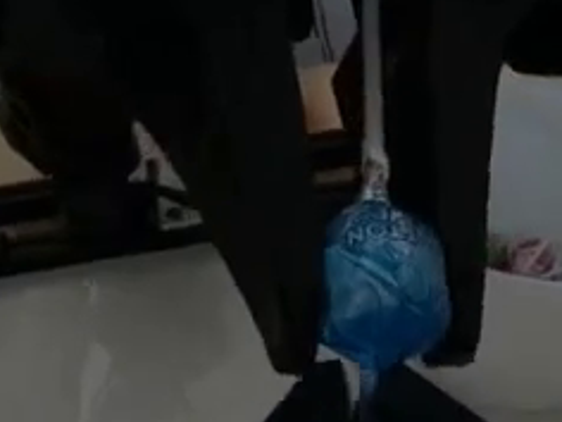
Hey, which is nearer the camera, the white stick at (370,67) or the point at (536,406)?
A. the white stick at (370,67)
B. the point at (536,406)
=> A
How far away from the viewer does the point at (415,246) sit?
A. 185 mm
B. 112 mm
=> B
Give me the range from the camera to the point at (315,420).
A. 84 mm
B. 55 mm
=> A
